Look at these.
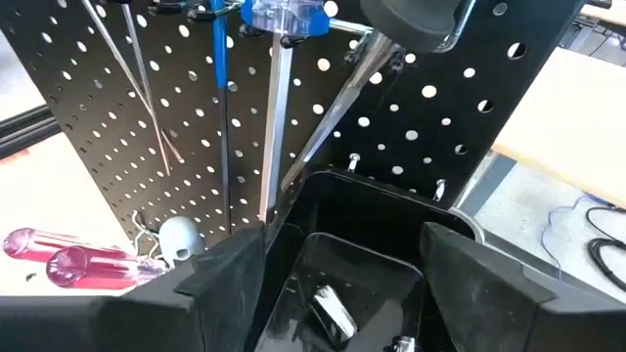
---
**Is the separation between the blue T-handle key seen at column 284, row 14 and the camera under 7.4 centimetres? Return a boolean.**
False

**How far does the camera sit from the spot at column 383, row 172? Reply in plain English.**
About 18.2 centimetres from the camera.

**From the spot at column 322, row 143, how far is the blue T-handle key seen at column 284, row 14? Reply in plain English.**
~7.9 centimetres

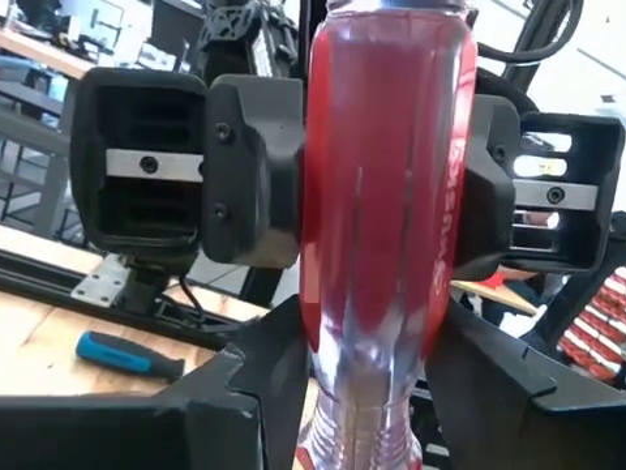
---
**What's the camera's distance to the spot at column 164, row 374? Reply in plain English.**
Maybe 49.9 centimetres.

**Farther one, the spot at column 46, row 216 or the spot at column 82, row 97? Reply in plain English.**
The spot at column 46, row 216, by depth.

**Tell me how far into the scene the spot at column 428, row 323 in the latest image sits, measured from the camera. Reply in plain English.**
Around 8.7 centimetres.

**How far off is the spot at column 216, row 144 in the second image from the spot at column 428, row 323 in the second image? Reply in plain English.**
I'd say 8.3 centimetres.

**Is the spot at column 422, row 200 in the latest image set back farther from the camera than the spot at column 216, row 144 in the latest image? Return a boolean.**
False

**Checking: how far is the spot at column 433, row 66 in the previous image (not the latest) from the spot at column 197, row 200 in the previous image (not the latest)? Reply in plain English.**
My estimate is 21.3 centimetres.

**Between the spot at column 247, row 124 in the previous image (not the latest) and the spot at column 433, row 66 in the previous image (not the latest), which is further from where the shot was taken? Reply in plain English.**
The spot at column 247, row 124 in the previous image (not the latest), by depth.

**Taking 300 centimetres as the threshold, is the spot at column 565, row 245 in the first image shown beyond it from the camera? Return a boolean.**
False

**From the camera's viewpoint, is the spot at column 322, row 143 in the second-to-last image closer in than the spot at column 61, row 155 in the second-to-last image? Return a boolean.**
True

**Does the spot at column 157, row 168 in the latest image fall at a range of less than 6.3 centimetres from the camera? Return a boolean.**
False

